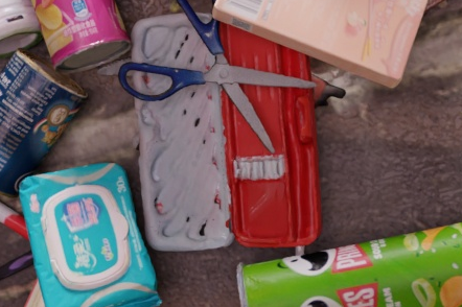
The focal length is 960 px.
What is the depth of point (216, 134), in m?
0.784
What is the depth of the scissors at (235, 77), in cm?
83.3
